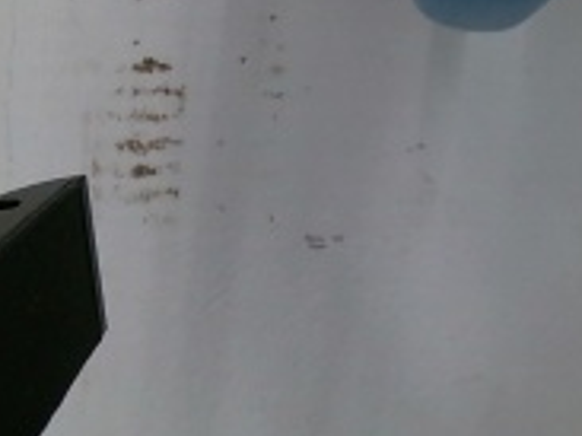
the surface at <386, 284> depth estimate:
12in
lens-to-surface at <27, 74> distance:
12in
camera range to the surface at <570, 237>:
11in
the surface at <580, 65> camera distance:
11in
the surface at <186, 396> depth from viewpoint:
12in
